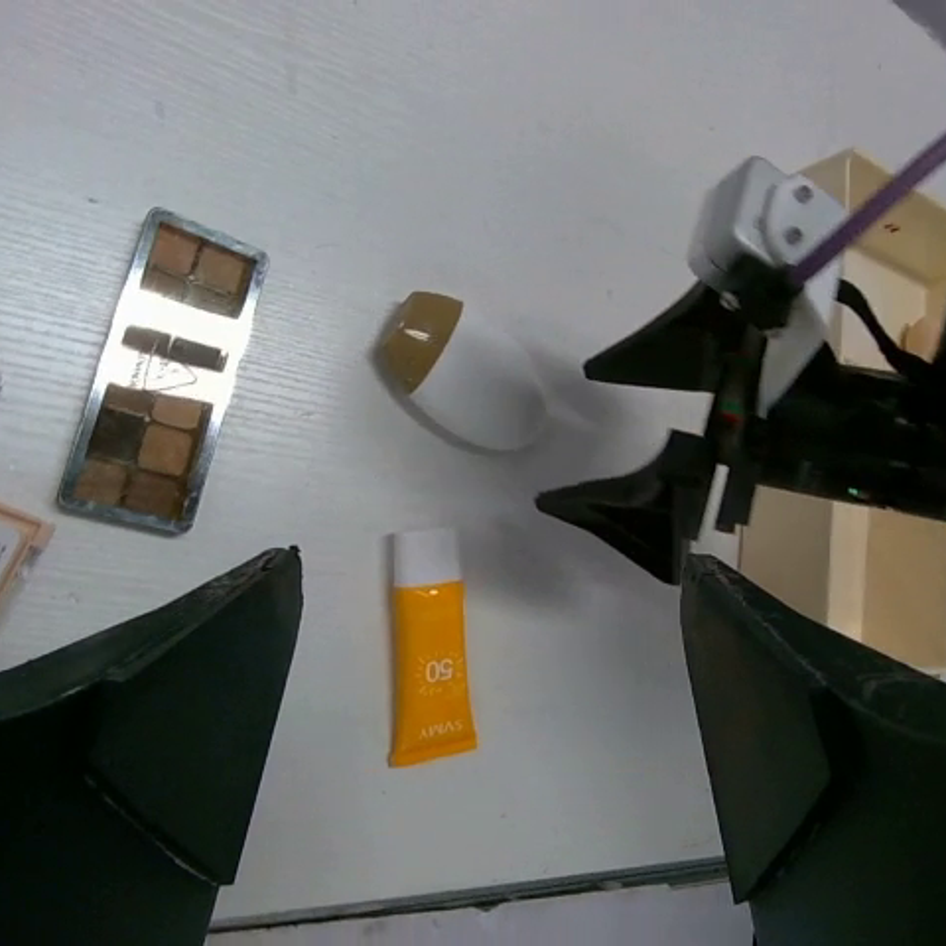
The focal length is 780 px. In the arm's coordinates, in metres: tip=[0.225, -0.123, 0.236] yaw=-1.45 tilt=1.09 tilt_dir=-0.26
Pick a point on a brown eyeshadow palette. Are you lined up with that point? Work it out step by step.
Brown eyeshadow palette: pixel (162, 367)
Going straight down, the gripper lands at: (200, 550)
Gap right in the image: about -0.019 m
Gap up in the image: about 0.077 m
Image right, in the arm's axes = (cos(yaw), sin(yaw)) = (cos(-1.45), sin(-1.45)) = (0.121, -0.993)
Image up, in the arm's axes = (-sin(yaw), cos(yaw)) = (0.993, 0.121)
Move = gap right * image right + gap up * image up = -0.019 * (0.121, -0.993) + 0.077 * (0.993, 0.121) = (0.074, 0.028) m
Target = tip + move = (0.225, -0.123) + (0.074, 0.028) = (0.299, -0.095) m
Length of the move = sqrt(0.074^2 + 0.028^2) = 0.079 m
Lined up (within 0.02 m)? 0.079 >= 0.02, so no
